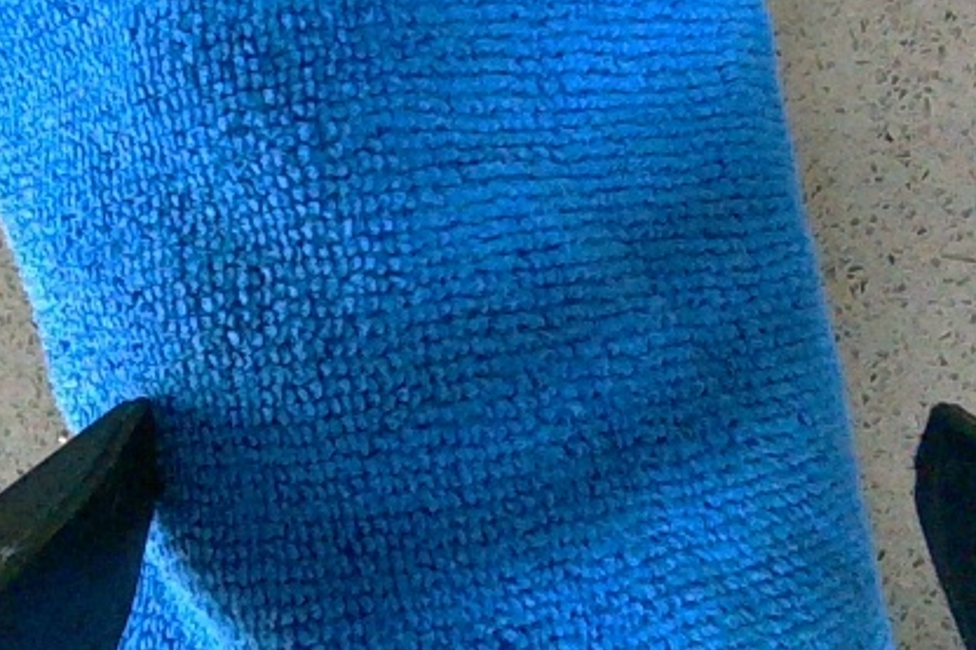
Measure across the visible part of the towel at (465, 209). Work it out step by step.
True size ≈ 9.1 cm
Edges: (33, 308), (786, 136)
Size in the image = sqrt((786 - 33)^2 + (308 - 136)^2) = 772 px
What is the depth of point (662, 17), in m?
0.108
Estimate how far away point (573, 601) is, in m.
0.092
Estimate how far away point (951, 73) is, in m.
0.246
